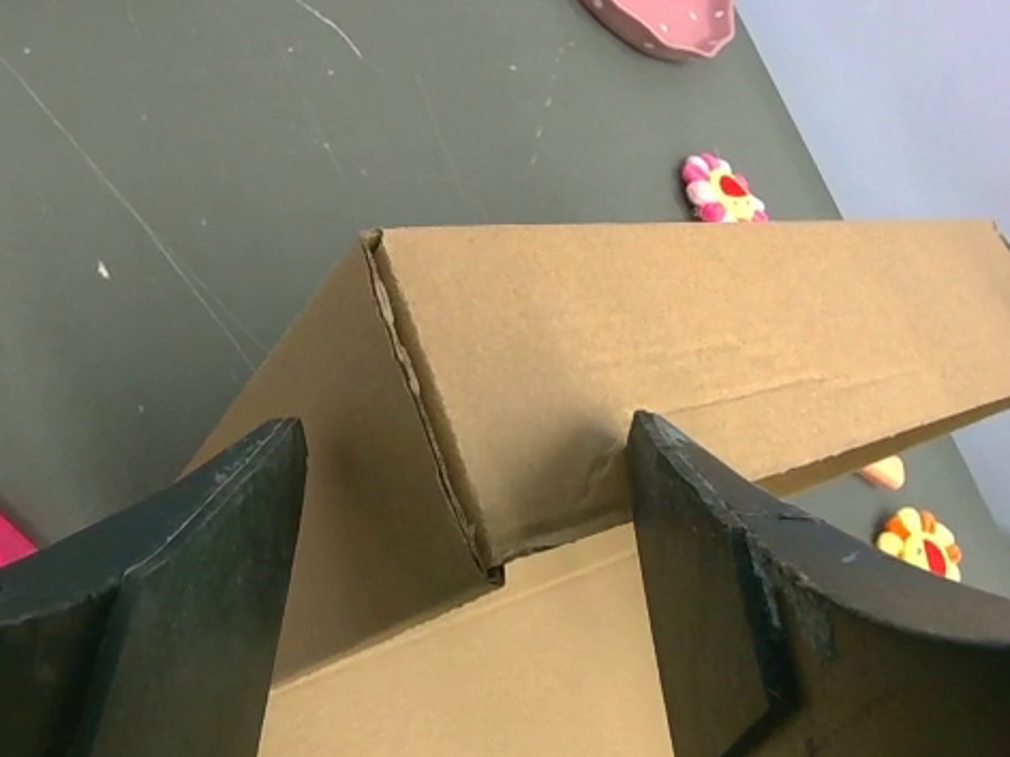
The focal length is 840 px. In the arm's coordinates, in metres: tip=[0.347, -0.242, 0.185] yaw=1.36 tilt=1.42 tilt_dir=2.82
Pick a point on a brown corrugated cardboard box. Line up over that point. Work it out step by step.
Brown corrugated cardboard box: pixel (467, 371)
Spot straight below the gripper: (461, 436)
Error right in the picture ≈ -0.007 m
Error up in the picture ≈ 0.006 m
Picture right, in the arm's axes = (cos(yaw), sin(yaw)) = (cos(1.36), sin(1.36)) = (0.209, 0.978)
Picture up, in the arm's axes = (-sin(yaw), cos(yaw)) = (-0.978, 0.209)
Move = error right · picture right + error up · picture up = -0.007 · (0.209, 0.978) + 0.006 · (-0.978, 0.209) = (-0.007, -0.006) m
Target = tip + move = (0.347, -0.242) + (-0.007, -0.006) = (0.340, -0.248) m
Length of the move = √((-0.007)² + (-0.006)²) = 0.009 m
Lined up before moving (within 0.02 m)? 0.009 < 0.02, so yes
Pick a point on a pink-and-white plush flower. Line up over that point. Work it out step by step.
Pink-and-white plush flower: pixel (717, 193)
Spot straight below the gripper: (461, 436)
Error right in the picture ≈ 0.299 m
Error up in the picture ≈ 0.282 m
Picture right, in the arm's axes = (cos(yaw), sin(yaw)) = (cos(1.36), sin(1.36)) = (0.209, 0.978)
Picture up, in the arm's axes = (-sin(yaw), cos(yaw)) = (-0.978, 0.209)
Move = error right · picture right + error up · picture up = 0.299 · (0.209, 0.978) + 0.282 · (-0.978, 0.209) = (-0.213, 0.351) m
Target = tip + move = (0.347, -0.242) + (-0.213, 0.351) = (0.134, 0.109) m
Length of the move = √((-0.213)² + 0.351²) = 0.411 m
Lined up before moving (within 0.02 m)? 0.411 ≥ 0.02, so no
